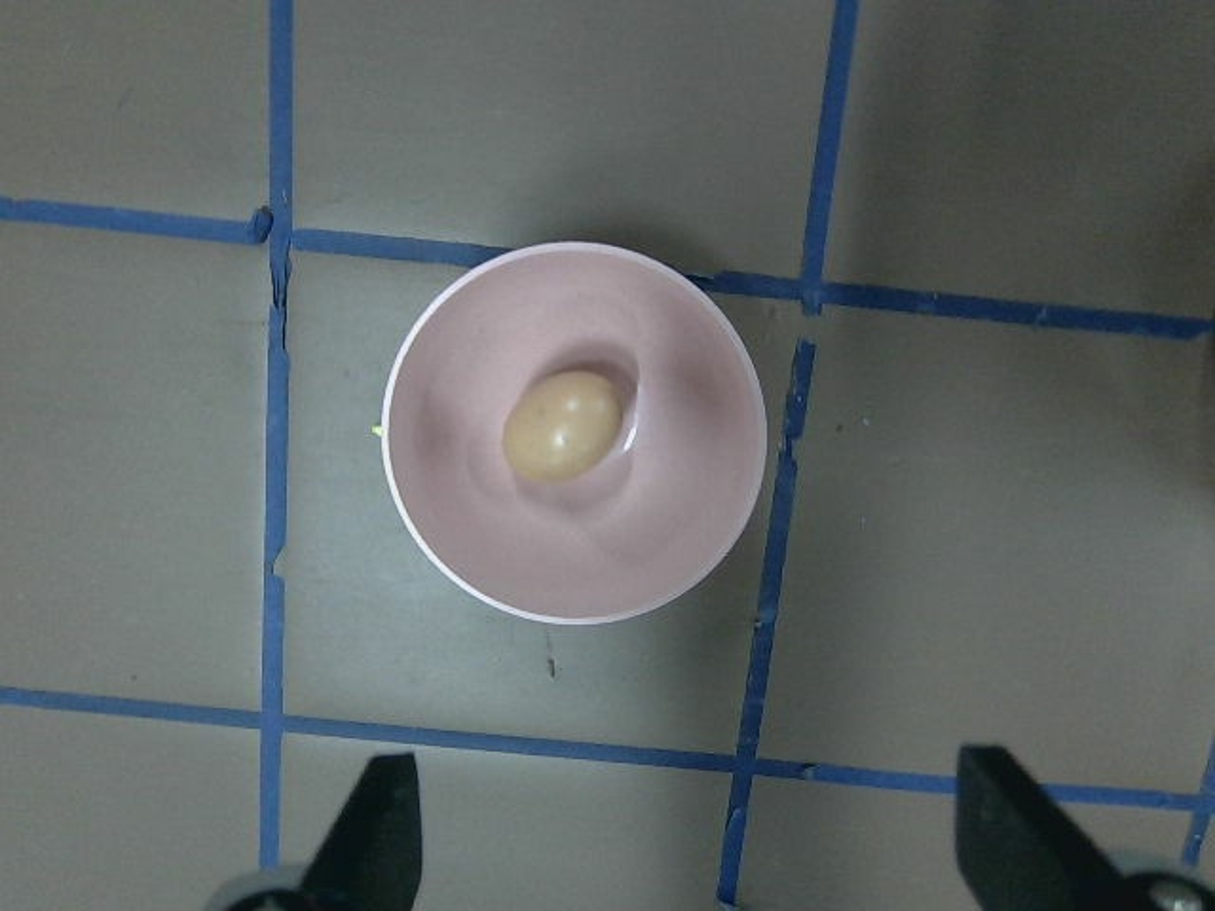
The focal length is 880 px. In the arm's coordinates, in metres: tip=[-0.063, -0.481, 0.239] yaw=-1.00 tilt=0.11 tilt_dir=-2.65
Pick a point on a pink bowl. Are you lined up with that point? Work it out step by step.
Pink bowl: pixel (593, 549)
Where the gripper would land: (644, 468)
Offset right in the image: about -0.023 m
Offset up in the image: about -0.033 m
Image right, in the arm's axes = (cos(yaw), sin(yaw)) = (cos(-1.00), sin(-1.00)) = (0.540, -0.841)
Image up, in the arm's axes = (-sin(yaw), cos(yaw)) = (0.841, 0.540)
Move = offset right * image right + offset up * image up = -0.023 * (0.540, -0.841) + (-0.033) * (0.841, 0.540) = (-0.040, 0.002) m
Target = tip + move = (-0.063, -0.481) + (-0.040, 0.002) = (-0.103, -0.479) m
Length of the move = sqrt((-0.040)^2 + 0.002^2) = 0.040 m
Lined up (within 0.02 m)? 0.040 >= 0.02, so no
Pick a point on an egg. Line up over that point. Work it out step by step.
Egg: pixel (562, 426)
Where the gripper would land: (644, 468)
Offset right in the image: about -0.035 m
Offset up in the image: about 0.023 m
Image right, in the arm's axes = (cos(yaw), sin(yaw)) = (cos(-1.00), sin(-1.00)) = (0.540, -0.841)
Image up, in the arm's axes = (-sin(yaw), cos(yaw)) = (0.841, 0.540)
Move = offset right * image right + offset up * image up = -0.035 * (0.540, -0.841) + 0.023 * (0.841, 0.540) = (0.000, 0.042) m
Target = tip + move = (-0.063, -0.481) + (0.000, 0.042) = (-0.063, -0.439) m
Length of the move = sqrt(0.000^2 + 0.042^2) = 0.042 m
Lined up before moving (within 0.02 m)? 0.042 >= 0.02, so no
